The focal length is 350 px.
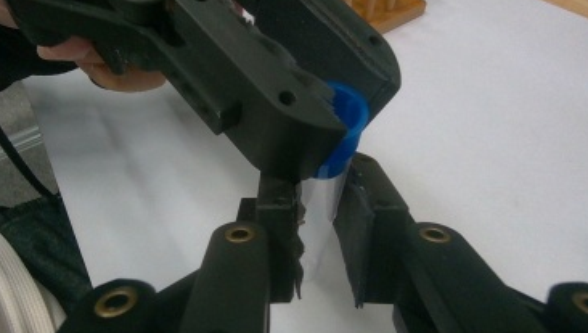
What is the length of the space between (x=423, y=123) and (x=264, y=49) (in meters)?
0.22

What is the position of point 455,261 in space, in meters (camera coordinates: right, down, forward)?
(0.029, 0.017, 0.065)

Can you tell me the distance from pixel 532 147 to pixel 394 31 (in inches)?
6.81

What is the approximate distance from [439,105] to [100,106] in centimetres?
29.5

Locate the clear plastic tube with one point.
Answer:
(320, 203)

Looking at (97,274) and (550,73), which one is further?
(550,73)

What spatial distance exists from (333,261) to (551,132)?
20.3 cm

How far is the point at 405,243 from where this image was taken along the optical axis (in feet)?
0.24

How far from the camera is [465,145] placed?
269 millimetres

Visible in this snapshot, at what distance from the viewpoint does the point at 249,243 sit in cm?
6.9

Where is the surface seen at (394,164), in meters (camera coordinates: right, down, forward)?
(0.074, -0.001, 0.260)

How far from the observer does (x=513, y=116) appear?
0.937 ft

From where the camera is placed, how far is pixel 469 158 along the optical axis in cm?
26.1

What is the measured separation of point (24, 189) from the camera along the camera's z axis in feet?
3.53

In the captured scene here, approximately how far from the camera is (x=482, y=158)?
0.857ft

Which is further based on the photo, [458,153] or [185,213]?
[458,153]

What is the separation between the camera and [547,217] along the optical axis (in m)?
0.23

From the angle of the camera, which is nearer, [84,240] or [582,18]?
[84,240]
